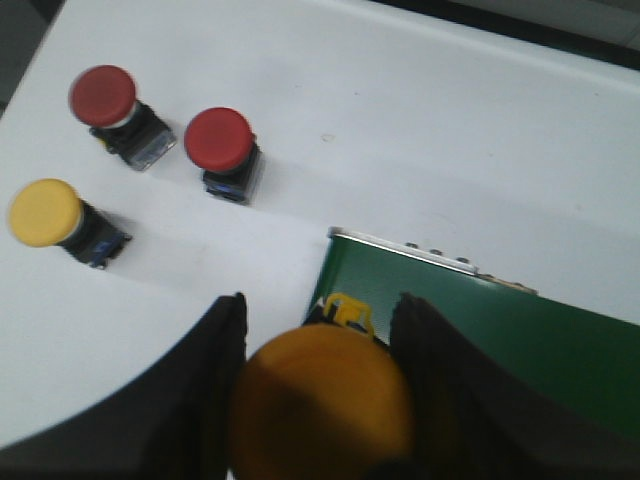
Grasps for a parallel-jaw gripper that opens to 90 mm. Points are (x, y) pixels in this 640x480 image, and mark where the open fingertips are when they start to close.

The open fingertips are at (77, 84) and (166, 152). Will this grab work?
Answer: Yes

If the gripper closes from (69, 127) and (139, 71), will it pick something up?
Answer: Yes

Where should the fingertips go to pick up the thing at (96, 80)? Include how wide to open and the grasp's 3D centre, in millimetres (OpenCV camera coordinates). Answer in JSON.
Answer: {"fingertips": [[83, 148], [160, 86]], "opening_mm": 61, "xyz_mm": [-125, -64, 311]}

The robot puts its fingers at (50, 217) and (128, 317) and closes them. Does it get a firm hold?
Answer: No

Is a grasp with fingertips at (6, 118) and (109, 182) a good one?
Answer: No

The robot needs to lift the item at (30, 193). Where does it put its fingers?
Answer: [[42, 270], [96, 180]]

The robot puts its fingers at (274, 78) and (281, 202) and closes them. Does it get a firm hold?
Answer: No

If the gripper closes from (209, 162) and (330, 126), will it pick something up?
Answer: No

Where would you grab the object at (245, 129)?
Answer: [[183, 179], [271, 135]]

